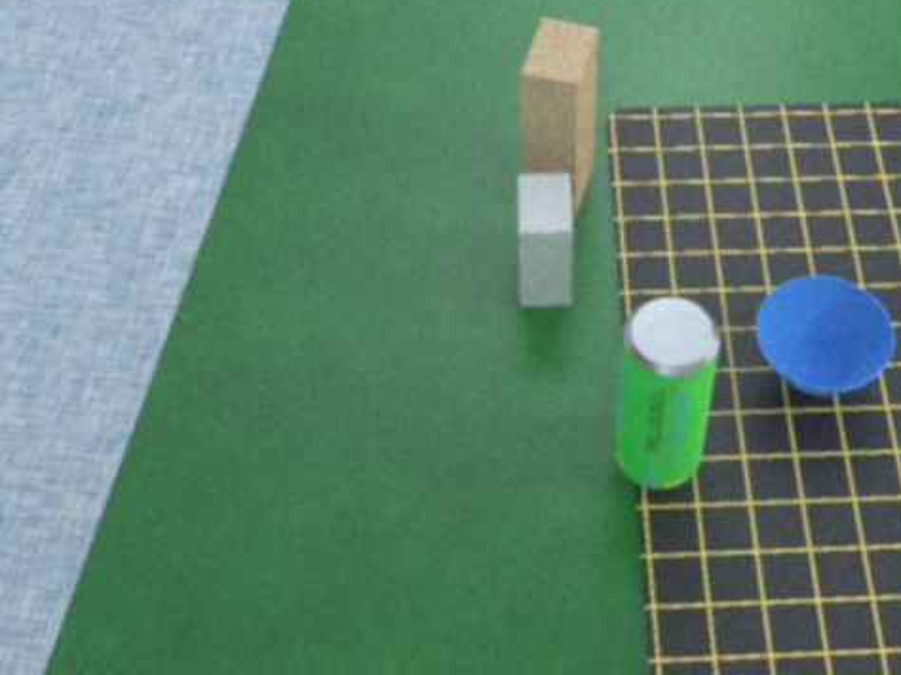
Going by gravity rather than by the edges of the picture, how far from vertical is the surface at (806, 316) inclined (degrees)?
33

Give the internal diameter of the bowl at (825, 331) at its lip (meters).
0.084

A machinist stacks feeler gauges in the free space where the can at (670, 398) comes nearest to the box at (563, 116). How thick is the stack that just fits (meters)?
0.167

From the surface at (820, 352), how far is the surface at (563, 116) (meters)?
0.226

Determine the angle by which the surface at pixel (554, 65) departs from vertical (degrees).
90

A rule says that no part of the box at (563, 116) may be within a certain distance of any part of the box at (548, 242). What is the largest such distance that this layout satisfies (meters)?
0.025

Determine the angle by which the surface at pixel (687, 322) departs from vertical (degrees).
90

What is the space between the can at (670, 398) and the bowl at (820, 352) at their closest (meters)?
0.051

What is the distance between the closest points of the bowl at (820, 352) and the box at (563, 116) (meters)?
0.157

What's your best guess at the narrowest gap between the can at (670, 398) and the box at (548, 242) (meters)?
0.100

